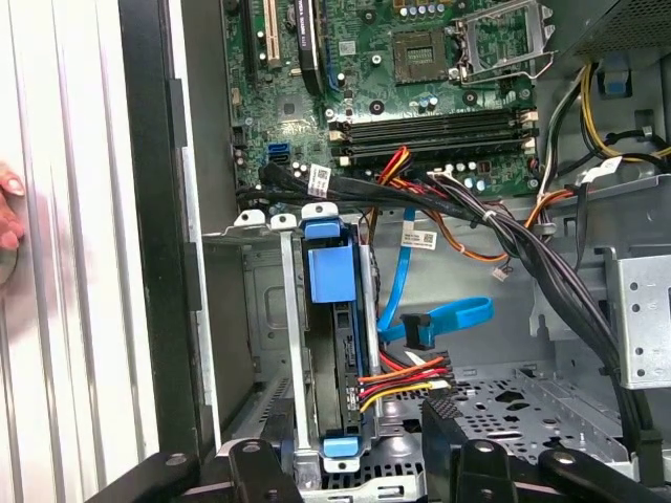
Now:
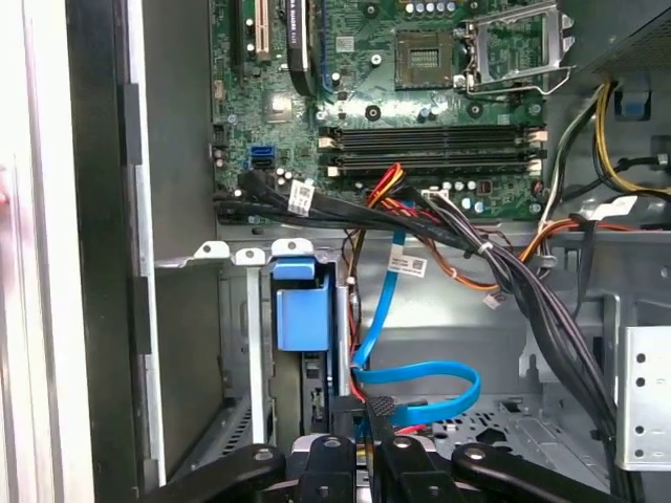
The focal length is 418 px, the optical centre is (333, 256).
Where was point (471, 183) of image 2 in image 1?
[471, 164]
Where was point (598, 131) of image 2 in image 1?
[584, 108]
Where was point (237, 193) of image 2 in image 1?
[258, 187]
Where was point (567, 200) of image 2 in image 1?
[562, 175]
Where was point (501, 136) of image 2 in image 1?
[496, 120]
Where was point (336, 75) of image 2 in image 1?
[341, 76]
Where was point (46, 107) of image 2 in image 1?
[79, 124]
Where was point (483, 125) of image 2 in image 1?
[479, 111]
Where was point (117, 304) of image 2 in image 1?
[172, 266]
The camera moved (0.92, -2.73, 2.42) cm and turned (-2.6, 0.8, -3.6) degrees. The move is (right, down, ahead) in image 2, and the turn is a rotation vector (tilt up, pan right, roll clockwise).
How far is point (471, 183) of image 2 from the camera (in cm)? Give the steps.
Same point in image 1: (471, 164)
Lens distortion: small
With the camera's turn undone = (471, 164) rotated by (2.6, -0.8, 3.6) degrees = (472, 153)
Shift in y = 153 − 183 = -30 px
Pixels from centre = 153 − 256 = -103 px
Depth = (focal length × move down − pixels from centre × move ahead) ÷ shift = (418 × (-2.73) − (-103) × 2.42) ÷ (-30) = (-1141.14 − (-249.26)) ÷ (-30) = -891.88 ÷ (-30) = 29.7 cm
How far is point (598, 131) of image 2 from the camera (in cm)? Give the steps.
Same point in image 1: (584, 108)
Lens distortion: small
With the camera's turn undone = (584, 108) rotated by (2.6, -0.8, 3.6) degrees = (590, 104)
Shift in y = 104 − 131 = -27 px
Pixels from centre = 104 − 256 = -152 px
Depth = (focal length × move down − pixels from centre × move ahead) ÷ shift = (418 × (-2.73) − (-152) × 2.42) ÷ (-27) = (-1141.14 − (-367.84)) ÷ (-27) = -773.3 ÷ (-27) = 28.6 cm
